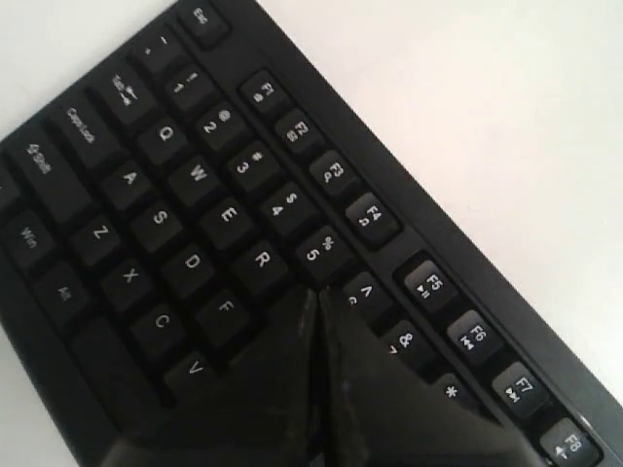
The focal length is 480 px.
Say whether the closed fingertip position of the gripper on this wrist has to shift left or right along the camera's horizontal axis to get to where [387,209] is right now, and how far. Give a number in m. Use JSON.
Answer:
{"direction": "right", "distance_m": 0.023}

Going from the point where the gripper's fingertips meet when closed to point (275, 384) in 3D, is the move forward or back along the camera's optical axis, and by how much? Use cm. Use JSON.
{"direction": "back", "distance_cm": 4.8}

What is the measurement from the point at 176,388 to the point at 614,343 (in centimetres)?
14.5

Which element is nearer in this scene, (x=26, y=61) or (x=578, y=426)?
(x=578, y=426)

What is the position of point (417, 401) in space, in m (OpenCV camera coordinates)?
(0.015, 0.026, 0.067)

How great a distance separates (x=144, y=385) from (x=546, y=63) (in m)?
0.181

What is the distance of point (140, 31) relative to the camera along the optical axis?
17.7cm

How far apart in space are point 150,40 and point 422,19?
103 mm

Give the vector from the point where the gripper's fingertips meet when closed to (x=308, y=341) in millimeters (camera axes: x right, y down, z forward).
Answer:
(-2, -10, -31)

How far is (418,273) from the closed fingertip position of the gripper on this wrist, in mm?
45

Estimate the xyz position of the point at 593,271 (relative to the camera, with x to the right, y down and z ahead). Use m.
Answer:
(0.098, 0.020, 0.169)

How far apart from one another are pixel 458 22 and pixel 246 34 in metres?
0.081

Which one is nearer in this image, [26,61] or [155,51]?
[155,51]

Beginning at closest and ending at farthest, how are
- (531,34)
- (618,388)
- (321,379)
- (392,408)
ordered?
1. (392,408)
2. (321,379)
3. (618,388)
4. (531,34)

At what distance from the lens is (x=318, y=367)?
0.106 m

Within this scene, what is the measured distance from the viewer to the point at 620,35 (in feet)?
0.608

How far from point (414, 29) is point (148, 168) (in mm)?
113

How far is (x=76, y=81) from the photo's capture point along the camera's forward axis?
19.5 cm

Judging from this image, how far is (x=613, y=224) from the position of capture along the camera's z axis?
6.77 inches

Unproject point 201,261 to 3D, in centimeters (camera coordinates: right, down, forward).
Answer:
(-3.6, 1.6, 15.7)

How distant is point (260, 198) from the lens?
16.0cm

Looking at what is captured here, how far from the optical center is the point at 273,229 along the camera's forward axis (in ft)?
0.515

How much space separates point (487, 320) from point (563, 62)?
105mm

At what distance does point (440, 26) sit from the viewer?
0.186 m

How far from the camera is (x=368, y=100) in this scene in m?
0.183

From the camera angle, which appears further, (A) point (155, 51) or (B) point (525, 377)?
(A) point (155, 51)

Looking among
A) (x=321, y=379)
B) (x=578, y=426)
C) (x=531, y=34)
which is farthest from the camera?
(x=531, y=34)
